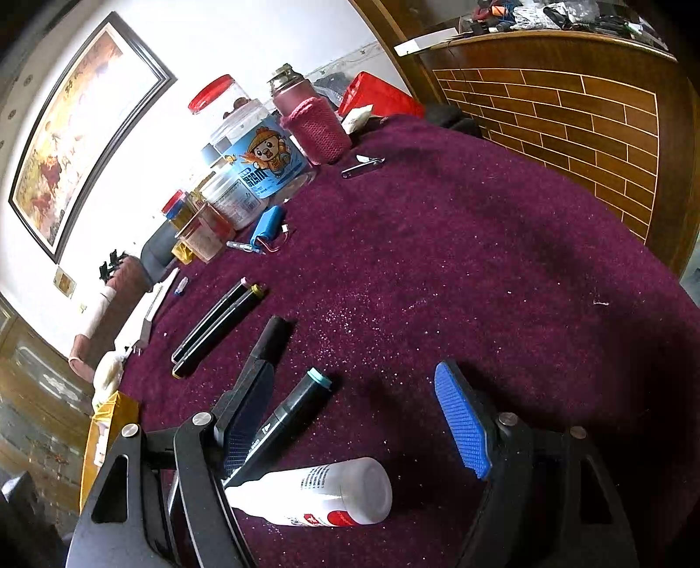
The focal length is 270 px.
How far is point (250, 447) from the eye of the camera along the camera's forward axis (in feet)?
0.264

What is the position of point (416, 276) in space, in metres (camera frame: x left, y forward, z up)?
(-0.041, 0.166, 0.012)

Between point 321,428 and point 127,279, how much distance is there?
2.005 m

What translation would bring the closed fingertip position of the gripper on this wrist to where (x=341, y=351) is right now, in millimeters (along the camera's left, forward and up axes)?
(7, 33, 3)

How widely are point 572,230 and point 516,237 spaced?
0.121 feet

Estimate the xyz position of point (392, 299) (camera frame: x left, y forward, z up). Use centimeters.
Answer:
(-2.5, 16.5, -0.2)

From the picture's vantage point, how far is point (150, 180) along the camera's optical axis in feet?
4.280

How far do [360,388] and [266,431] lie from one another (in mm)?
61

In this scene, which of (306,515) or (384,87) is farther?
(384,87)

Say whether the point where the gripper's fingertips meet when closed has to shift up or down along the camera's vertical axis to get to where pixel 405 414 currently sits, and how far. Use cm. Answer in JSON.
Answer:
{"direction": "down", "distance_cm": 2.0}

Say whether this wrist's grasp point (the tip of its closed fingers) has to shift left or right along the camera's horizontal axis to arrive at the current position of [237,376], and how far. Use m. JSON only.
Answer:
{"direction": "left", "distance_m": 0.096}

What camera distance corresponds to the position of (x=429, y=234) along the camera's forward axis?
7.13 inches

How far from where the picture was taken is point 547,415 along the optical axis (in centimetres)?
8.0

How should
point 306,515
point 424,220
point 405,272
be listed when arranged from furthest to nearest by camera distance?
point 424,220 → point 405,272 → point 306,515

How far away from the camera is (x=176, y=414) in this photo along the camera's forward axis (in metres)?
0.218

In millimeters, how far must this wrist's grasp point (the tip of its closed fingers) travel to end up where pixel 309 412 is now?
44

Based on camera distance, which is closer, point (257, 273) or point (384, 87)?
point (257, 273)

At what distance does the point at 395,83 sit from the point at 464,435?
1.876 meters

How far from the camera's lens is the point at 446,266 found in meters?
0.157

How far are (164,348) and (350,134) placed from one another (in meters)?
0.467

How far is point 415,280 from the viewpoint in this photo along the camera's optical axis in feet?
0.539

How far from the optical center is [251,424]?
0.272 feet

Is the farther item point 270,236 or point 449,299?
point 270,236

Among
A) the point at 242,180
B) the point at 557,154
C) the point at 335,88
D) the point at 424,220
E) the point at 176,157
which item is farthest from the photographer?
the point at 176,157

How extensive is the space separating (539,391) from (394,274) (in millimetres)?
116

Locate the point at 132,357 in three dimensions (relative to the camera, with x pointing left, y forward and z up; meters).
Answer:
(0.489, 0.440, -0.136)

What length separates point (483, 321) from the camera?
12.4cm
